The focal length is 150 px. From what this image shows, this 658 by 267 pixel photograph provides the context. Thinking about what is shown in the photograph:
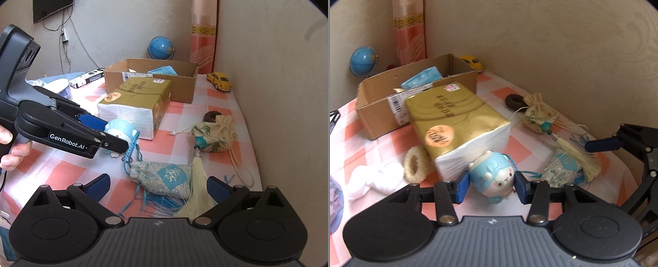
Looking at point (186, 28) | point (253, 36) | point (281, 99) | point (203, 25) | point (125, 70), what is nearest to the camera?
point (281, 99)

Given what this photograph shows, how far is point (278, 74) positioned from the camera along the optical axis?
0.16 metres

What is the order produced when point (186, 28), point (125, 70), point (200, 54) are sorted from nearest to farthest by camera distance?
1. point (125, 70)
2. point (200, 54)
3. point (186, 28)

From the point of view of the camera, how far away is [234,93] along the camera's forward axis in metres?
0.39

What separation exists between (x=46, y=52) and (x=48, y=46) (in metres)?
0.10

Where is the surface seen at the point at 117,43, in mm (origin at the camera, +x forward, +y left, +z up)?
(1198, 384, 915)

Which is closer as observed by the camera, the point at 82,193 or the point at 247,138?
the point at 82,193

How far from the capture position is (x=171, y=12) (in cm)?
93.5

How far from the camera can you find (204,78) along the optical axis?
48.5 cm

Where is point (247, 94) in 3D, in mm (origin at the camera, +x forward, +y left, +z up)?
(297, -204, 107)

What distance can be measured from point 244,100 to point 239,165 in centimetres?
19.1

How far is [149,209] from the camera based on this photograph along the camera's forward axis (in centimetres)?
15.9

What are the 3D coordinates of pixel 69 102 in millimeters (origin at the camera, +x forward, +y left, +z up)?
(193, 131, 56)

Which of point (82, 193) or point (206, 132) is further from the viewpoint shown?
point (206, 132)

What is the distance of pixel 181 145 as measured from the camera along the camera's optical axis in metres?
0.24

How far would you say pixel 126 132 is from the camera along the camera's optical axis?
0.20 meters

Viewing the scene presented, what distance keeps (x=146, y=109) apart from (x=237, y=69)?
34.1 centimetres

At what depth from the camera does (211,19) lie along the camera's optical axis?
0.64 meters

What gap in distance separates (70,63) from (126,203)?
1.84 metres

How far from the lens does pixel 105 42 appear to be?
120.3 centimetres

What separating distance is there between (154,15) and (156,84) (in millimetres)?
1187

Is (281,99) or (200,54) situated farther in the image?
(200,54)

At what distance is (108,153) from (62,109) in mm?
96
